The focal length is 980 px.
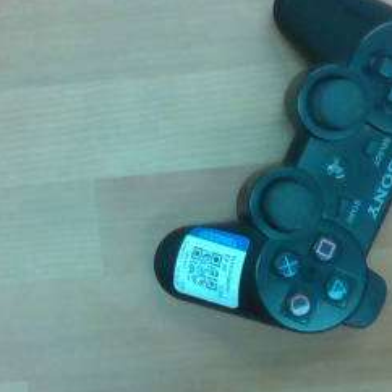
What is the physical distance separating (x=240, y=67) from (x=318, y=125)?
62 millimetres

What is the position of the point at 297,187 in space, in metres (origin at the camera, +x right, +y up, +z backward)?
(0.036, 0.003, -0.347)

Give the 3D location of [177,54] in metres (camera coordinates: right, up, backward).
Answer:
(-0.008, 0.058, -0.401)

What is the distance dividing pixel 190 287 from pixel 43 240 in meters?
0.073

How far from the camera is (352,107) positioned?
347mm

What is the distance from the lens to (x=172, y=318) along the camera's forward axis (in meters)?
0.398

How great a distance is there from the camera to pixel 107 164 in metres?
0.399

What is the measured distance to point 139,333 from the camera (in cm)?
39.7

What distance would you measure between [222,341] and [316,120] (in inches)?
4.07

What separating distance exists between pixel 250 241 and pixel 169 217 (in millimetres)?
57

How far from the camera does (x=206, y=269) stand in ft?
1.165

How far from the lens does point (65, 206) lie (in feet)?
1.307

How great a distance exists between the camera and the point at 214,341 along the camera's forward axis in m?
0.398

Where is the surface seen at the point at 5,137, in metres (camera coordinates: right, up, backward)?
(-0.078, 0.024, -0.400)

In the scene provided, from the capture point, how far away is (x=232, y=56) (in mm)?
401

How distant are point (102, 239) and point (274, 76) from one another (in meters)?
0.096

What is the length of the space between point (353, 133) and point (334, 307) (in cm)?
6.2

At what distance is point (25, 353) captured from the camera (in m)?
0.397
